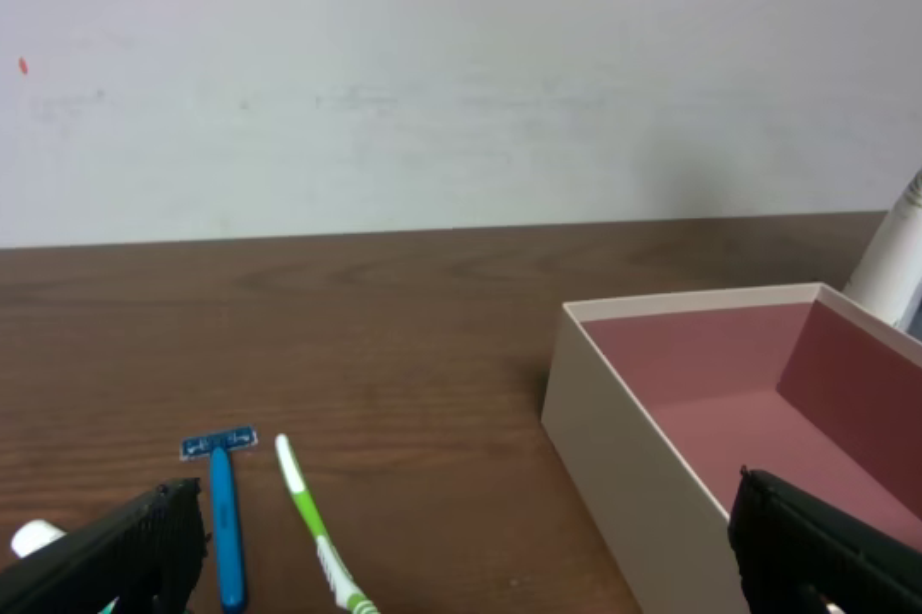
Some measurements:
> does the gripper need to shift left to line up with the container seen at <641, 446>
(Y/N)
N.
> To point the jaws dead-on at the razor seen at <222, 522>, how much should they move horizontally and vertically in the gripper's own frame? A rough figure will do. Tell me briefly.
Go 11cm left and 14cm down.
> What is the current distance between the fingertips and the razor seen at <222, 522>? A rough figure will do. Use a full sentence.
The distance from the fingertips to the razor seen at <222, 522> is 22cm.
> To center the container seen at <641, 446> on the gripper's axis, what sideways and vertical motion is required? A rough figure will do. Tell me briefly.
Move the gripper 8cm right and 9cm down.
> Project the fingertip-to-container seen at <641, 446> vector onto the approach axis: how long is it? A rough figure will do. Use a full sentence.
Counting only the direction the gripper points, the container seen at <641, 446> is ahead of the jaw tips by 13cm.
